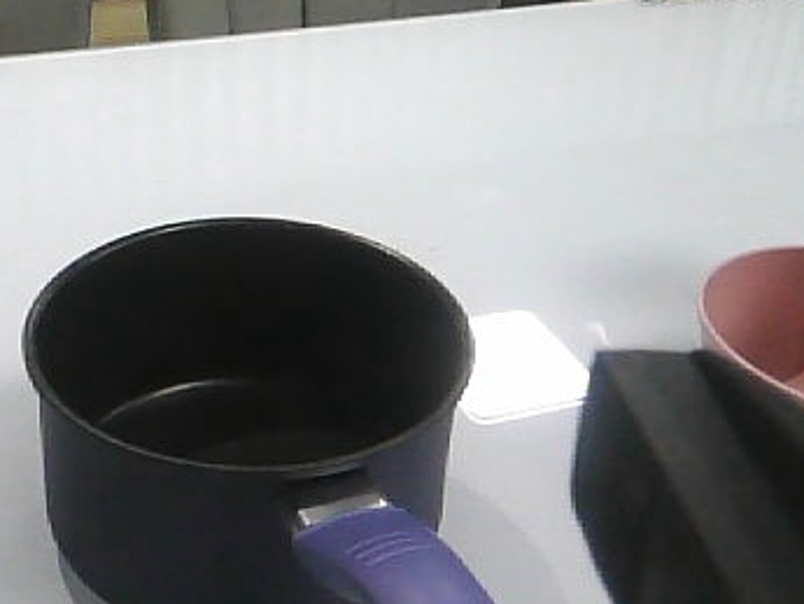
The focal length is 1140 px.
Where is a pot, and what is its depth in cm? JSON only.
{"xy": [250, 381], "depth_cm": 53.2}
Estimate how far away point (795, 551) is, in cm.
7.9
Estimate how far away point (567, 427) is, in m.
0.522
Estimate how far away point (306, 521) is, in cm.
35.9
